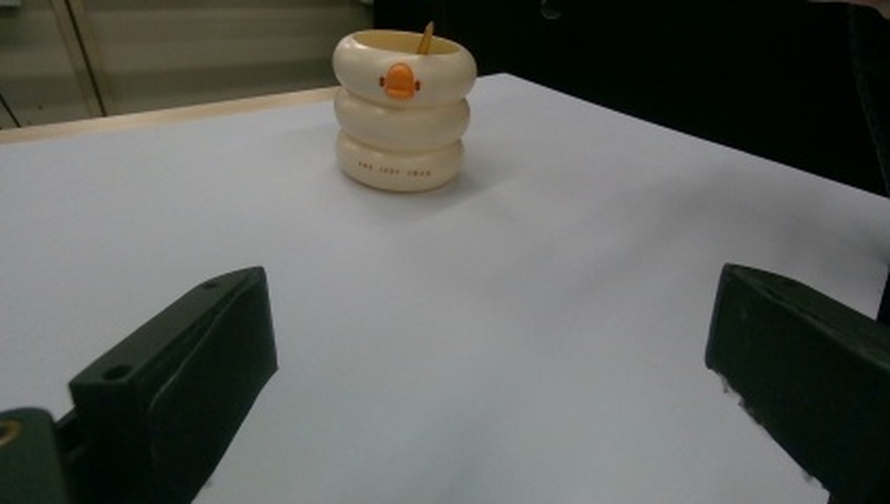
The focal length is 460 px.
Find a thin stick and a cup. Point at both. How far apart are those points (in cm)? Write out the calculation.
Thin stick: pixel (425, 40), depth ≈ 29.0 cm
Cup: pixel (401, 120), depth ≈ 31.0 cm
Difference in the image plane ≈ 4.8 cm
Depth difference = 31.0 - 29.0 = 2.0 cm
Distance = √(difference in the image plane² + depth difference²) = √(4.8² + 2.0²) = 5.2 cm
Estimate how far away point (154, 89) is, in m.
1.375
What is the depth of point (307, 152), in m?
0.388
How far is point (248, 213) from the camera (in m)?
0.301
